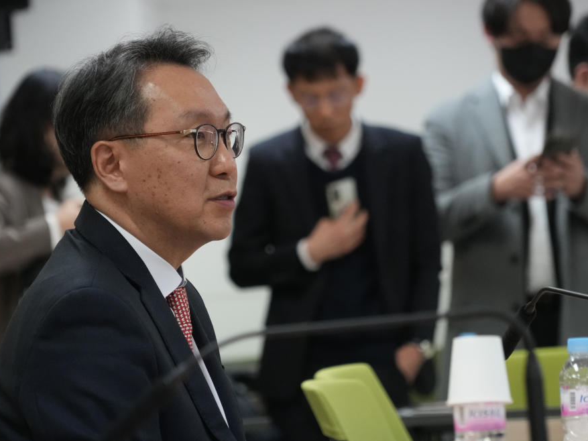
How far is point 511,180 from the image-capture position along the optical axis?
5.93 metres

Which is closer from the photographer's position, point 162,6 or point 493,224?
point 493,224

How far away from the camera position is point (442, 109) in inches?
262

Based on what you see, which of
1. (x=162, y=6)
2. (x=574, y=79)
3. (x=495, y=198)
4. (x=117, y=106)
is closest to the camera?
(x=117, y=106)

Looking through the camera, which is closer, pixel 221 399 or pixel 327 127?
pixel 221 399

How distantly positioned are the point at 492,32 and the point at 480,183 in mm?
671

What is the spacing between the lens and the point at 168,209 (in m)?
3.31

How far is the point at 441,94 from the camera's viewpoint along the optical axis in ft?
34.9

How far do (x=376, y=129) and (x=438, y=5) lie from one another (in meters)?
4.46

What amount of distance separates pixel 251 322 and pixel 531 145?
417 centimetres

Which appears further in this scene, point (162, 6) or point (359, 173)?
point (162, 6)

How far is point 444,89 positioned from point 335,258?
4.75m

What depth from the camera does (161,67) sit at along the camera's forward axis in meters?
3.38

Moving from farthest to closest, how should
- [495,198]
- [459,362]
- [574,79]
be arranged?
[574,79] → [495,198] → [459,362]

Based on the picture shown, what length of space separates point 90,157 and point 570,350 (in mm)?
910

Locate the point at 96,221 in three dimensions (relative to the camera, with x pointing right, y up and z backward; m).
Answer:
(-0.33, 0.00, -3.17)

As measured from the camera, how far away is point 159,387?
1.69 m

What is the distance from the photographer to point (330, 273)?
6.06 metres

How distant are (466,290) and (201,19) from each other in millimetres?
4800

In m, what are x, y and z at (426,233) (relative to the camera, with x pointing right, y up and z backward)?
(0.44, -0.04, -6.24)

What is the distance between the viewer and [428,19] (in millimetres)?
10701

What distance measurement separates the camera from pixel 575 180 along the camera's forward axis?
6.03 metres

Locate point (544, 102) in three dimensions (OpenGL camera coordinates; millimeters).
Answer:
(863, 407, -6526)
